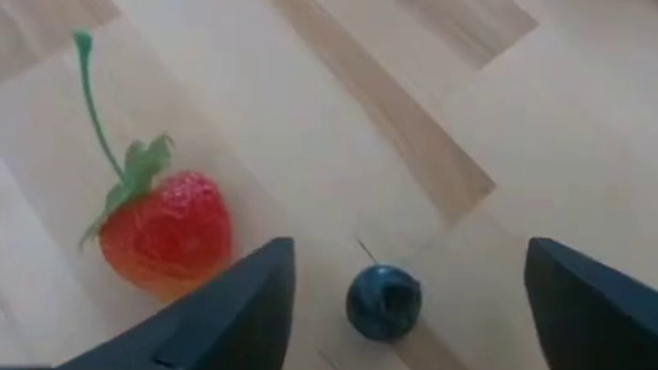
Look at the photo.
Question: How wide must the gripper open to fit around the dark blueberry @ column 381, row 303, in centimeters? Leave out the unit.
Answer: 1.5

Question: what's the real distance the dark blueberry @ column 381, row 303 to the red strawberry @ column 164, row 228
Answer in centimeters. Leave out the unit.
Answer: 4.5

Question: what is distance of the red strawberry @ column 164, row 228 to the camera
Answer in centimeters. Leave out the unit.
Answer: 10.4

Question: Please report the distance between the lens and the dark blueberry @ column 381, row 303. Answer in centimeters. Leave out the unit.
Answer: 10.6

